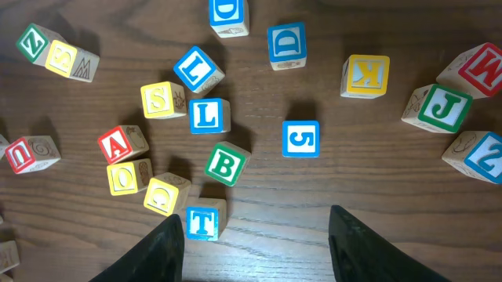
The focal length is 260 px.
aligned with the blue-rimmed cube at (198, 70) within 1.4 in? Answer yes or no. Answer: no
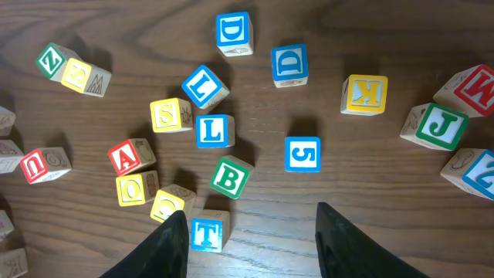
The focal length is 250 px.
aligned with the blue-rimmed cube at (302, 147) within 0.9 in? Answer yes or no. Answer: no
